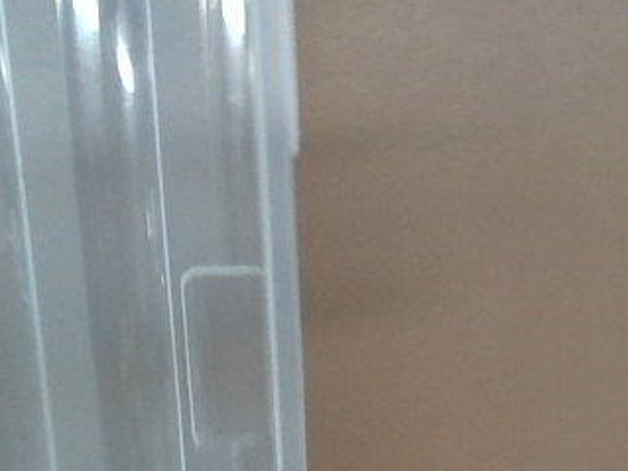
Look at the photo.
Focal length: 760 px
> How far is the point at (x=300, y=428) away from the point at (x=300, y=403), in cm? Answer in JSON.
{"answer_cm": 1.2}
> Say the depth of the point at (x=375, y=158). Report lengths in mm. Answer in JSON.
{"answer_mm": 508}
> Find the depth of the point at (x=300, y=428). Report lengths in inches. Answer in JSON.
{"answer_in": 14.3}
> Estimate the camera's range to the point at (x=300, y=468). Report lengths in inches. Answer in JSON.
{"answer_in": 14.5}
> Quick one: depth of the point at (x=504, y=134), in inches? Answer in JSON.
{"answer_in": 19.6}
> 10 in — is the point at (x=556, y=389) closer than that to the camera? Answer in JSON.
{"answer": false}
